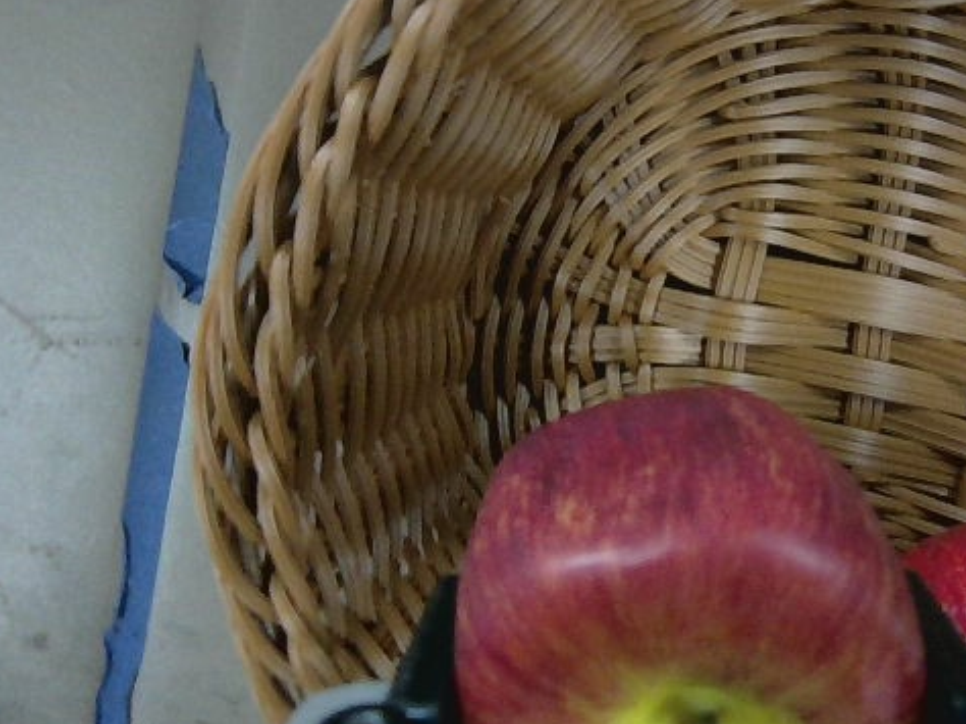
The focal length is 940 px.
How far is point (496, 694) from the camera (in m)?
0.122
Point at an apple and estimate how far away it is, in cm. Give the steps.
Position in the image: (685, 592)
Edge pixels: (461, 577), (905, 577)
Size in pixels = 905 - 461 = 444 px
Actual size ≈ 6.1 cm
Depth = focal length * actual size / size in pixels = 940 * 6.1 / 444 = 12.9 cm
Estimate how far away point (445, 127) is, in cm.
16.4
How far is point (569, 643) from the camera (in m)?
0.119
